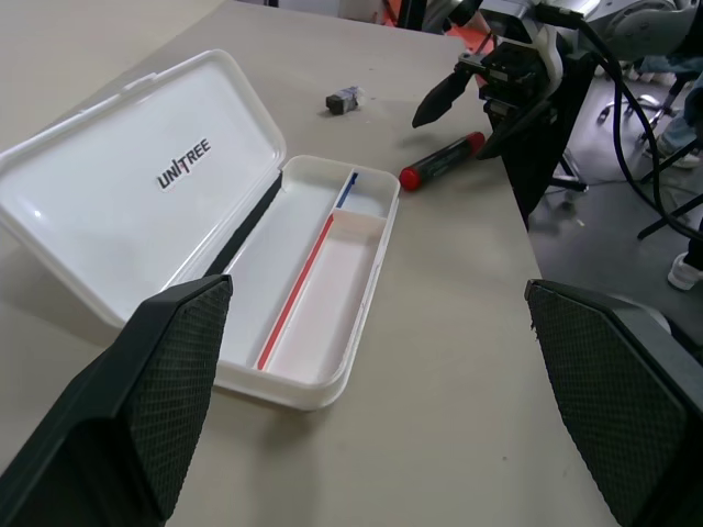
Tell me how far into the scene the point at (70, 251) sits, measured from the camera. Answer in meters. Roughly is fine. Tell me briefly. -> In this image, the depth of the point at (70, 251) is roughly 0.17 m.
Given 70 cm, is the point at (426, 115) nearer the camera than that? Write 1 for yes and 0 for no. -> 1
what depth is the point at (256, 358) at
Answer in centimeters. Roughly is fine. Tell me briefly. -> The estimated depth of the point at (256, 358) from the camera is 21 cm.
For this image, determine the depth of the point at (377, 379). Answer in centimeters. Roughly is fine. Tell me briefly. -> The distance between the lens and the point at (377, 379) is 21 cm.
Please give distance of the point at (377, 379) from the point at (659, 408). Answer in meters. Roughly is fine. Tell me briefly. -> The Euclidean distance from the point at (377, 379) to the point at (659, 408) measures 0.16 m.
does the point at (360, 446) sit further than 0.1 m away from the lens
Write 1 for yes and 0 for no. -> 1
